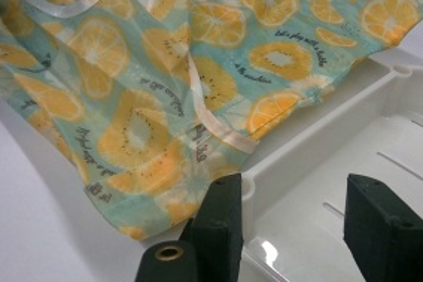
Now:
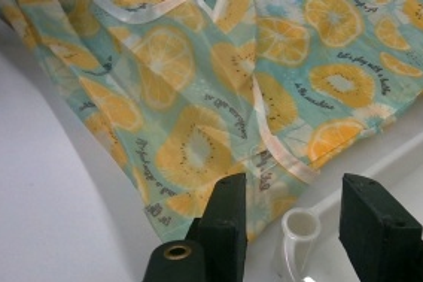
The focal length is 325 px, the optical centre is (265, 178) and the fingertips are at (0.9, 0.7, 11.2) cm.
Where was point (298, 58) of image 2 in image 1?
[236, 40]
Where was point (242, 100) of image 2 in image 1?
[176, 81]
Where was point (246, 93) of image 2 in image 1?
[181, 74]
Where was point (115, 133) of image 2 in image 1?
[55, 125]
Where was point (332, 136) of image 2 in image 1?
[270, 108]
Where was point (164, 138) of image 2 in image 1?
[106, 125]
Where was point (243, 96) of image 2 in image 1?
[178, 76]
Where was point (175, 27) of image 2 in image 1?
[105, 17]
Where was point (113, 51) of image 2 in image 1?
[51, 47]
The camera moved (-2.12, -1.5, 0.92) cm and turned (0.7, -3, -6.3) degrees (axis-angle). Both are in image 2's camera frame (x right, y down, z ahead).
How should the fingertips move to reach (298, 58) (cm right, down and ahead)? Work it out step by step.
Same point in image 1: (236, 40)
Lens distortion: small
Without the rotation = (236, 40) rotated by (-0.7, 3, 6.3) degrees = (268, 44)
Shift in x = 268 - 298 = -30 px
Pixels from centre = 268 - 265 = 3 px
Depth = (focal length * move right - pixels from centre * move ahead) / shift = (325 * (-2.12) - 3 * 0.92) / (-30) = (-689 - 2.76) / (-30) = -691.76 / (-30) = 23.1 cm
Right of the camera = (x - centre x) * depth / focal length = (298 - 265) * 23.1 / 325 = 2.3 cm
Down from the camera = (y - centre y) * depth / focal length = (58 - 178) * 23.1 / 325 = -8.5 cm
Offset = (right, down, depth) - fingertips = (2.3, -8.5, 23.1) - (0.9, 0.7, 11.2) = (1.4, -9.2, 11.9) cm
Between the fingers? no
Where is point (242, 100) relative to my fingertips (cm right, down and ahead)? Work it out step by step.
Same point in image 1: (176, 81)
Lens distortion: small
Without the rotation = (176, 81) rotated by (-0.7, 3, 6.3) degrees = (205, 78)
Shift in x = 205 - 242 = -37 px
Pixels from centre = 205 - 265 = -60 px
Depth = (focal length * move right - pixels from centre * move ahead) / shift = (325 * (-2.12) - (-60) * 0.92) / (-37) = (-689 - (-55.2)) / (-37) = -633.8 / (-37) = 17.1 cm
Right of the camera = (x - centre x) * depth / focal length = (242 - 265) * 17.1 / 325 = -1.2 cm
Down from the camera = (y - centre y) * depth / focal length = (100 - 178) * 17.1 / 325 = -4.1 cm
Offset = (right, down, depth) - fingertips = (-1.2, -4.1, 17.1) - (0.9, 0.7, 11.2) = (-2.1, -4.8, 5.9) cm
Between the fingers? no
